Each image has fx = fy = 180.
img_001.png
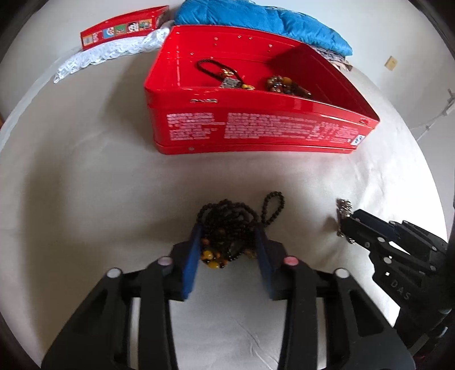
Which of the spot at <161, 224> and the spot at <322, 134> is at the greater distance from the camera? the spot at <322, 134>
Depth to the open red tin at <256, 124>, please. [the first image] approx. 13.4 cm
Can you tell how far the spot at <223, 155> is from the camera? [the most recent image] approx. 15.9 cm
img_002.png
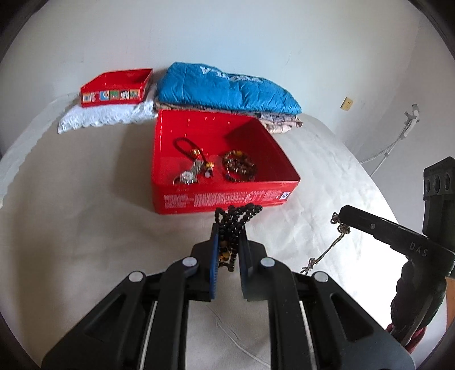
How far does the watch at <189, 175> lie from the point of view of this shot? approx. 30.7 cm
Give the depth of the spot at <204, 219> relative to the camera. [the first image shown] approx. 13.0 cm
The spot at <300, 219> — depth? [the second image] approx. 32.3 cm
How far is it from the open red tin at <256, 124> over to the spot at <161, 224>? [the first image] approx. 10.8 cm
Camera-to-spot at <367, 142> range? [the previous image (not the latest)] approx. 22.1 cm
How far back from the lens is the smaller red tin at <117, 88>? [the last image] approx. 38.3 cm
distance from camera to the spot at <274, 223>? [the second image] approx. 30.0 cm
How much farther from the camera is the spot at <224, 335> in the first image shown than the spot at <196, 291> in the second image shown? 2.7 cm
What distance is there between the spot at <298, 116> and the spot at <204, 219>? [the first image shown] approx. 11.3 cm
